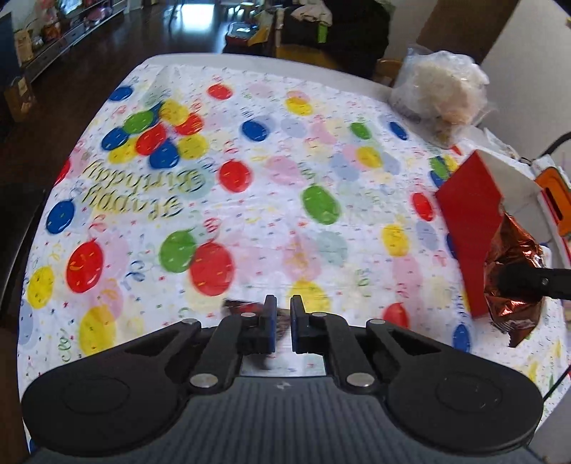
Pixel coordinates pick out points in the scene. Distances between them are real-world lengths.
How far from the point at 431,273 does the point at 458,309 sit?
6.3 cm

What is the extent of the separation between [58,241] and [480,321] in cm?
51.8

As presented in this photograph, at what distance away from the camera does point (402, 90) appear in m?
0.437

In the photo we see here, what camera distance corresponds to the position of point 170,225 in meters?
0.245

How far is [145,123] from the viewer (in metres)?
0.306

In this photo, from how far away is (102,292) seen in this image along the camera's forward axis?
0.644 ft

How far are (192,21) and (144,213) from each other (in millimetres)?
3458

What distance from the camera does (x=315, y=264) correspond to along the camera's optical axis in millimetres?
263

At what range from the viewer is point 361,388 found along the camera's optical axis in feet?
0.185

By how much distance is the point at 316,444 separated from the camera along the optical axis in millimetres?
40

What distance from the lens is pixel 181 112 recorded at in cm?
32.9

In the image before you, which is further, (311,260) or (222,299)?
(311,260)

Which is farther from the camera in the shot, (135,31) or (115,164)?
(135,31)

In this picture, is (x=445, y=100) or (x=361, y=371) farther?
(x=445, y=100)

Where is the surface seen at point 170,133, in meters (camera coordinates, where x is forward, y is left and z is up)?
(0.304, 0.145, 0.134)

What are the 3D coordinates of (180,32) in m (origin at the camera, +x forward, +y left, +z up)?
(2.070, 1.088, 2.191)

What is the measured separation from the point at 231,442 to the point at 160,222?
239 mm

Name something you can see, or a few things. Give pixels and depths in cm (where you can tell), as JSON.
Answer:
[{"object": "small dark chocolate packet", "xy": [241, 306]}, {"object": "red box", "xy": [468, 228], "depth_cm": 30.4}, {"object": "balloon tablecloth", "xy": [271, 186], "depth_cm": 29.9}, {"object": "Oreo packet", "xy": [515, 314]}]
